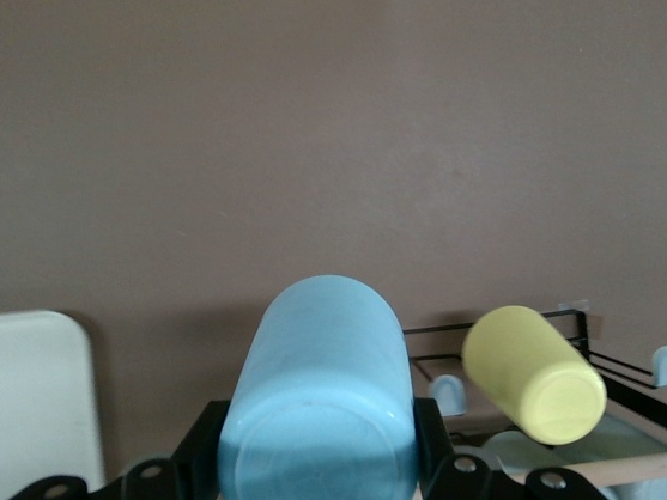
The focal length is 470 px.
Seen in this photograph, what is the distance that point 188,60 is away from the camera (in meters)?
0.42

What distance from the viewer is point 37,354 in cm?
41.2

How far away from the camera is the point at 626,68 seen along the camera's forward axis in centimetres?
45.1

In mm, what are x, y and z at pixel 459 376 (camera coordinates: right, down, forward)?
(122, 122, 446)

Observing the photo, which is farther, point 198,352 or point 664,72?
point 664,72

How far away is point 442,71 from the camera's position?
17.21 inches

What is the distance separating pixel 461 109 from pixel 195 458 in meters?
0.40

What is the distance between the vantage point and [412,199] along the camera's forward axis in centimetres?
43.8

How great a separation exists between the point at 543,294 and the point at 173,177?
14.54 inches

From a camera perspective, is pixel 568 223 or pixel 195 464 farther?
pixel 568 223

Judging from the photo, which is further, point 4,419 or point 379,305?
point 4,419

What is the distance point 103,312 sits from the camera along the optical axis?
41.9cm

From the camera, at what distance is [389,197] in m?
0.44

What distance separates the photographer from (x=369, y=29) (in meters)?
0.43

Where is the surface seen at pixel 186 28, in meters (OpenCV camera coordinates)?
(-0.132, -0.200, 0.419)

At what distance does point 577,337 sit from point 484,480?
1.338 feet

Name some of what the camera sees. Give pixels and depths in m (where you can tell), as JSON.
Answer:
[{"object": "beige tray", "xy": [26, 395], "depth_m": 0.413}, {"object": "light blue cup", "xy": [319, 407], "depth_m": 0.127}, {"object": "yellow cup", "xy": [534, 371], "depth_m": 0.286}, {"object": "black wire rack", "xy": [636, 371]}]

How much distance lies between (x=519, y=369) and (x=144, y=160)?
0.35 m
